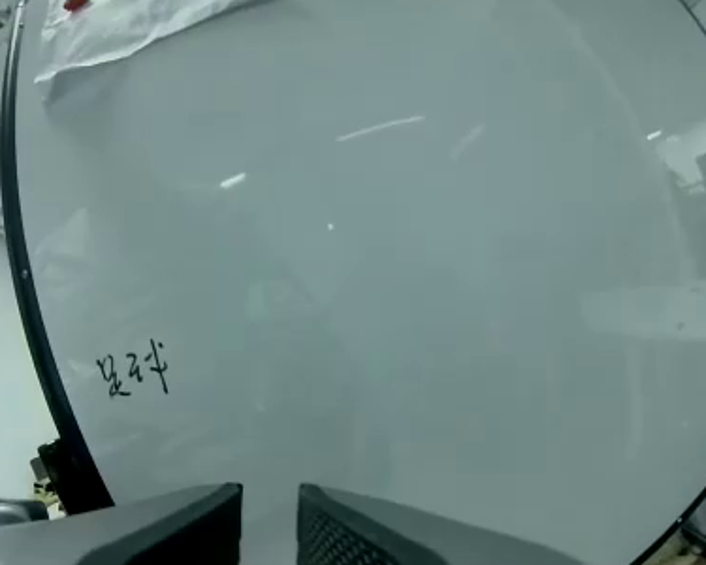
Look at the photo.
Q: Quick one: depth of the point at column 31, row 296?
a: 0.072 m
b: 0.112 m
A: b
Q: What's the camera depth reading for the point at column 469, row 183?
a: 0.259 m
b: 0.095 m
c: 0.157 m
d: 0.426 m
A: c
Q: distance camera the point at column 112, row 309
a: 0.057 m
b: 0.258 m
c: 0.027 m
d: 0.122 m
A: d
